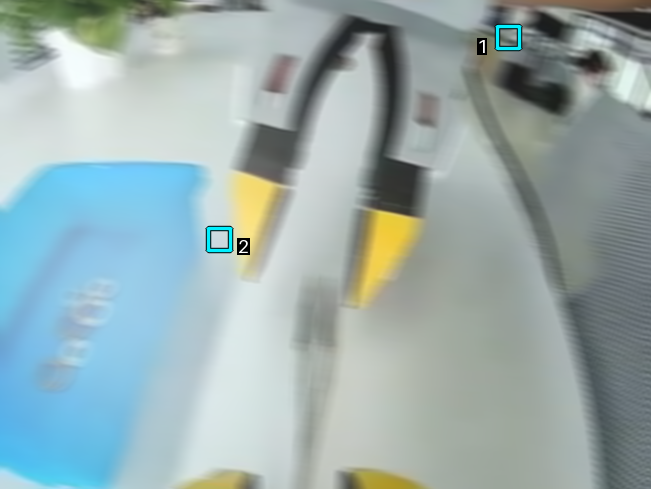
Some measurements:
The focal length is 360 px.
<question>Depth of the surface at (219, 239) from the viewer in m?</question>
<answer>Its depth is about 0.218 meters.</answer>
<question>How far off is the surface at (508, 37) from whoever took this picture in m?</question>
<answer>I'd say 4.112 meters.</answer>
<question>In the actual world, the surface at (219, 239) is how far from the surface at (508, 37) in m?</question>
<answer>roughly 5.706 meters</answer>
